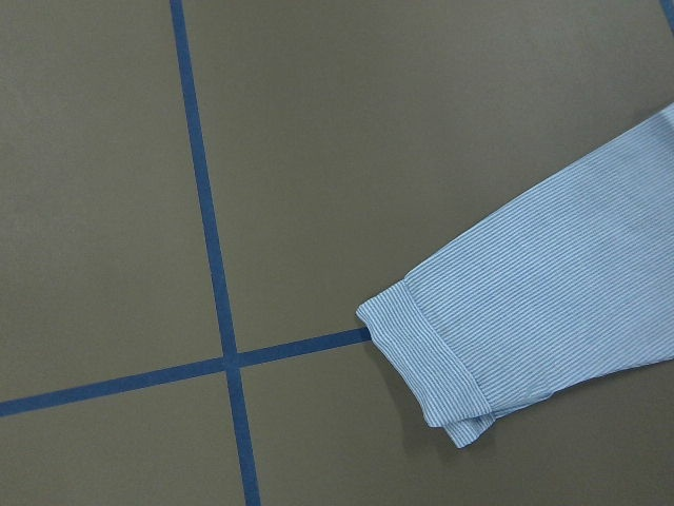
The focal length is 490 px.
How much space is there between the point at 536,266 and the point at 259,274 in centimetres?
20.1

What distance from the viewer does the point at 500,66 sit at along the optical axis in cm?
39.1

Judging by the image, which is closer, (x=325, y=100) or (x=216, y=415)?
(x=216, y=415)

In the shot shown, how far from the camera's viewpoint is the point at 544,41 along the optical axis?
0.396 meters

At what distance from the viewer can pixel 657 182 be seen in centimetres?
36.9

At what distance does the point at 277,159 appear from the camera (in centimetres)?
37.6

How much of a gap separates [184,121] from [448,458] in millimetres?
314

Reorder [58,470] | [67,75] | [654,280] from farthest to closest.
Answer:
[67,75], [654,280], [58,470]

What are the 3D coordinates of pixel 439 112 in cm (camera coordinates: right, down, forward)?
(8.0, -11.2, 38.3)

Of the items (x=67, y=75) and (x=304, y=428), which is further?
(x=67, y=75)

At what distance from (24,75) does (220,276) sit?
23.3 cm

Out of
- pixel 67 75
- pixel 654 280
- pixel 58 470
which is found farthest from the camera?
pixel 67 75

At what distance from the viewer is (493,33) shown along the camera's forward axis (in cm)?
39.7

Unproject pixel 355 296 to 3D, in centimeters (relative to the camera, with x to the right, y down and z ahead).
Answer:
(1.3, 3.0, 35.5)

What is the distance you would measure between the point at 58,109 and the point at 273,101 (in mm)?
169

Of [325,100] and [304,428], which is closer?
[304,428]

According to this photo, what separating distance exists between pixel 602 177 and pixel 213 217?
295 millimetres

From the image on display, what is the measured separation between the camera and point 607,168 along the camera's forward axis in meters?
0.371

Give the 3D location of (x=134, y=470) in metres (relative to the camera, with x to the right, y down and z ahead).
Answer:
(-0.138, 0.145, 0.331)

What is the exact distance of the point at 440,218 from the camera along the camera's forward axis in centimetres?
36.7

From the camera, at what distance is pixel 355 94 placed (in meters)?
0.386

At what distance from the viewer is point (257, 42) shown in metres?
0.396

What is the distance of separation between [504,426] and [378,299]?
0.123m
